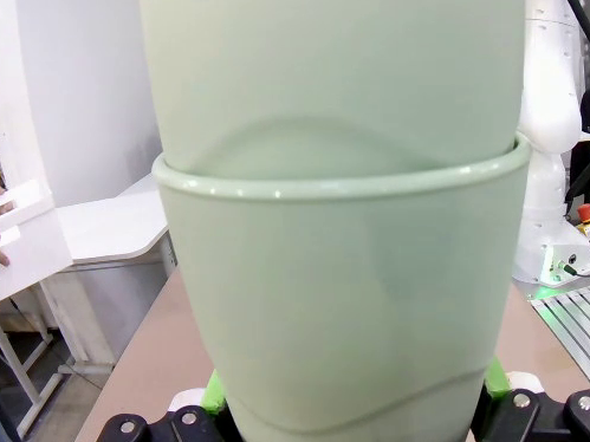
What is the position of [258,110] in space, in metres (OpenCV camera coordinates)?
(-0.006, -0.017, 0.063)

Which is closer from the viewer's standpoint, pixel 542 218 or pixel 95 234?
pixel 542 218

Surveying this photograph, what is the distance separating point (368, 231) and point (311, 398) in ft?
0.129

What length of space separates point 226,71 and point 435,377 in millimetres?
69

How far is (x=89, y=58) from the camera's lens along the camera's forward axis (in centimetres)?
207.0

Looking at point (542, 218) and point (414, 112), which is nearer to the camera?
point (414, 112)

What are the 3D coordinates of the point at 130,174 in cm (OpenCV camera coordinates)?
(-103.9, -29.0, 256.9)

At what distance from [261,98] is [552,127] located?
77.2 centimetres

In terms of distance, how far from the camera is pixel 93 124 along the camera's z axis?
213.5 cm

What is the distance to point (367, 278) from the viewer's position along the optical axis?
69 millimetres

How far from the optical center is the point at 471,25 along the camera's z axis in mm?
57

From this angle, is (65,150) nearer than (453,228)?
No

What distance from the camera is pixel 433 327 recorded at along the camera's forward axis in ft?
0.244

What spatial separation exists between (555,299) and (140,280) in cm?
226.6

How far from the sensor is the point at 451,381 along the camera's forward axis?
0.083 meters

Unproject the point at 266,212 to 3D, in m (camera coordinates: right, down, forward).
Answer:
(-0.004, -0.001, 0.066)

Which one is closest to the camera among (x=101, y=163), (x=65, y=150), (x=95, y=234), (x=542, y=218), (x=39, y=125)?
(x=542, y=218)

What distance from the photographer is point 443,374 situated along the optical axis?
0.080 meters

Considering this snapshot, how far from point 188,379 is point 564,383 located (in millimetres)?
461

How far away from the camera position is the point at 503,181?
0.067 meters

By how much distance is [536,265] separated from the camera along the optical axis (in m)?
0.800

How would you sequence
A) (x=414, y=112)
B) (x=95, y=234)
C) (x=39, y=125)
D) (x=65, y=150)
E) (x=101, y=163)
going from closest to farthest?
(x=414, y=112), (x=95, y=234), (x=39, y=125), (x=65, y=150), (x=101, y=163)

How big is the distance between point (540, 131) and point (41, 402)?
2.286m
